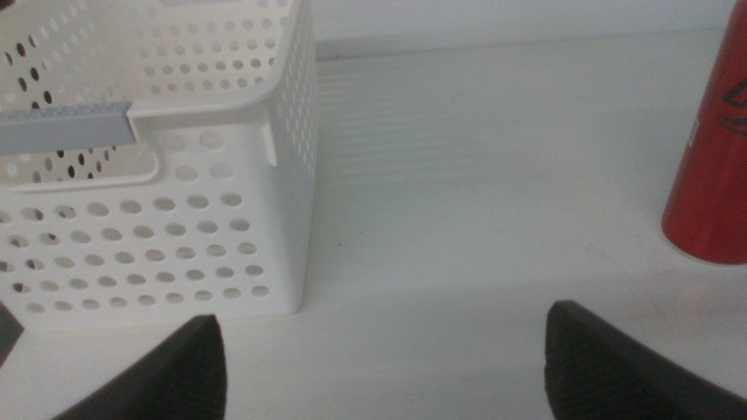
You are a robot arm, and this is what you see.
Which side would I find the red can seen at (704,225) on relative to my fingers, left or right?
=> right
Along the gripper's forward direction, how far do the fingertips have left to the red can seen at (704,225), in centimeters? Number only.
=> 17.1
